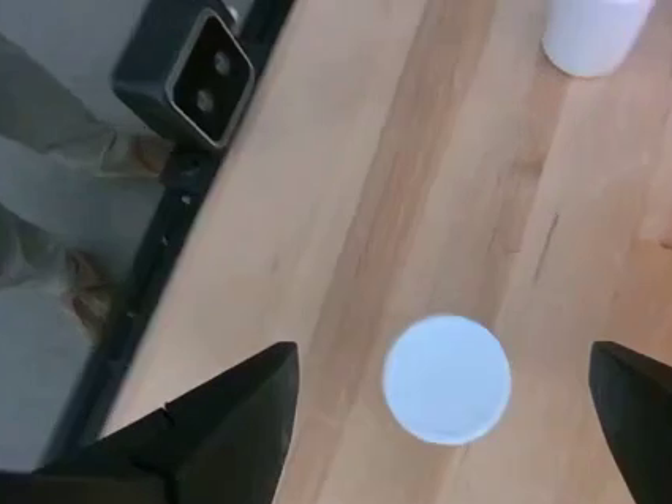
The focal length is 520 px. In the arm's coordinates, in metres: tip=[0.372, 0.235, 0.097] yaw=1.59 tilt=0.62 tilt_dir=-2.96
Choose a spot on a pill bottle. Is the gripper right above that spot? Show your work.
Pill bottle: pixel (445, 379)
Where the gripper would land: (460, 381)
Error right in the image: about -0.005 m
Error up in the image: about 0.000 m
Image right, in the arm's axes = (cos(yaw), sin(yaw)) = (cos(1.59), sin(1.59)) = (-0.019, 1.000)
Image up, in the arm's axes = (-sin(yaw), cos(yaw)) = (-1.000, -0.019)
Move = error right * image right + error up * image up = -0.005 * (-0.019, 1.000) + 0.000 * (-1.000, -0.019) = (0.000, -0.005) m
Goal = tip + move = (0.372, 0.235) + (0.000, -0.005) = (0.372, 0.230) m
Distance to move = sqrt(0.000^2 + (-0.005)^2) = 0.005 m
Lined up (within 0.02 m)? 0.005 < 0.02, so yes
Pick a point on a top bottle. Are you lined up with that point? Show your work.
Top bottle: pixel (592, 37)
Where the gripper would land: (460, 381)
Error right in the image: about 0.057 m
Error up in the image: about 0.142 m
Image right, in the arm's axes = (cos(yaw), sin(yaw)) = (cos(1.59), sin(1.59)) = (-0.019, 1.000)
Image up, in the arm's axes = (-sin(yaw), cos(yaw)) = (-1.000, -0.019)
Move = error right * image right + error up * image up = 0.057 * (-0.019, 1.000) + 0.142 * (-1.000, -0.019) = (-0.143, 0.054) m
Goal = tip + move = (0.372, 0.235) + (-0.143, 0.054) = (0.229, 0.289) m
Distance to move = sqrt((-0.143)^2 + 0.054^2) = 0.153 m
Lined up (within 0.02 m)? 0.153 >= 0.02, so no
